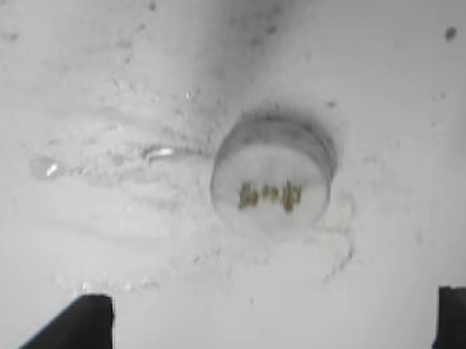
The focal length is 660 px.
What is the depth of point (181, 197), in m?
0.173
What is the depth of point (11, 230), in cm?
18.2
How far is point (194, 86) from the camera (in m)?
0.155
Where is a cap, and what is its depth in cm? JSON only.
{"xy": [272, 173], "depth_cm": 15.6}
